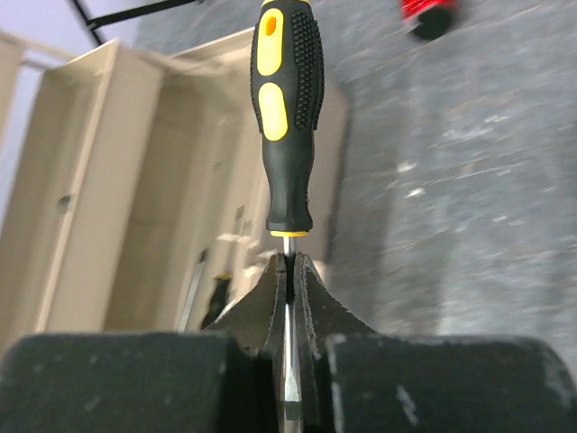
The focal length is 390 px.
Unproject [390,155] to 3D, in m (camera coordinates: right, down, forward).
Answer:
(0.087, -0.051, 0.327)

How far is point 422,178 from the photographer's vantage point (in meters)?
0.305

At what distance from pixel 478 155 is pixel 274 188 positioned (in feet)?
0.677

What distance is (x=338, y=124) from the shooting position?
1.141 ft

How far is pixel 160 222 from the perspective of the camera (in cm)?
43.0

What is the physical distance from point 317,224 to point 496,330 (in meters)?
0.151

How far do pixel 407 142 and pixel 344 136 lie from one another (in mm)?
62

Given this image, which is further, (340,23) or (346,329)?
(340,23)

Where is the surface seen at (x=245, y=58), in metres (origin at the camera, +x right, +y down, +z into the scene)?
(-0.036, -0.135, 0.332)

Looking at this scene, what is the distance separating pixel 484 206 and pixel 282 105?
0.201 metres

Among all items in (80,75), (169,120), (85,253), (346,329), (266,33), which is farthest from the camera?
(169,120)

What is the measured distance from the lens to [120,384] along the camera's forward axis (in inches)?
1.24

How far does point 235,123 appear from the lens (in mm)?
456

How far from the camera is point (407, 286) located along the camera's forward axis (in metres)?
0.294

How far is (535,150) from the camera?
0.845ft

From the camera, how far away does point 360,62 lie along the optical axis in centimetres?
36.8

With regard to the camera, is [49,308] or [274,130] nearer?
[274,130]

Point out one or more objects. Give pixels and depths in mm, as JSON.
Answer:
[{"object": "black-orange screwdriver", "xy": [287, 108], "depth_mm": 130}]
